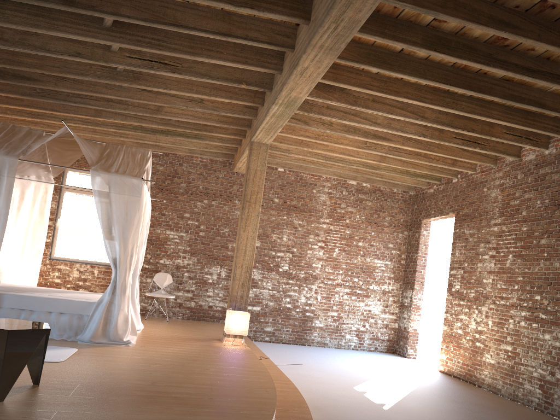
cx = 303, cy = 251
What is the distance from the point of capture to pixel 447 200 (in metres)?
9.61

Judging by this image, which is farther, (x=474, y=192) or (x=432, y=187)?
(x=432, y=187)

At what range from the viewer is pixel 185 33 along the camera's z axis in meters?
5.19

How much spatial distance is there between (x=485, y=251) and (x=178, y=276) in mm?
5823

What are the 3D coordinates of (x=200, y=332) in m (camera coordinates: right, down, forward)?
(-1.72, 1.35, 8.06)

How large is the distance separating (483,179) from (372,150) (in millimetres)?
2058

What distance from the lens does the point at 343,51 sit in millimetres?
5027

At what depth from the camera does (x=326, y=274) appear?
1049 centimetres

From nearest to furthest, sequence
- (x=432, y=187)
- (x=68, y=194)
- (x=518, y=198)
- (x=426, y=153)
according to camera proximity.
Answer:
1. (x=518, y=198)
2. (x=426, y=153)
3. (x=68, y=194)
4. (x=432, y=187)

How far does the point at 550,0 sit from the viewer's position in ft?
12.0

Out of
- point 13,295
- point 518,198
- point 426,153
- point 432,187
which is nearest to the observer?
point 13,295

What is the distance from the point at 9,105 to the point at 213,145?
3.37 metres

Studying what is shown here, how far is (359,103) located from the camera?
631 cm

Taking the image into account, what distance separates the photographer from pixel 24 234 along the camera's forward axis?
7406 mm

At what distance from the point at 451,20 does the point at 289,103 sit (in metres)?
2.17

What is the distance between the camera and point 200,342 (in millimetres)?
6972

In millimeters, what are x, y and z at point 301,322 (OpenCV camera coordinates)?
(-57, 1523, 10318)

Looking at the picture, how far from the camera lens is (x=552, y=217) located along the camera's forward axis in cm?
681

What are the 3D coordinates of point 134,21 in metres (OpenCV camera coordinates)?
(-1.60, -2.16, 4.53)

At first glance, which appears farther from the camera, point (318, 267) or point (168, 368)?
point (318, 267)

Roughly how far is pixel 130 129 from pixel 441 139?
17.1ft

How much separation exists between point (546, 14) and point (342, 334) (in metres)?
7.55
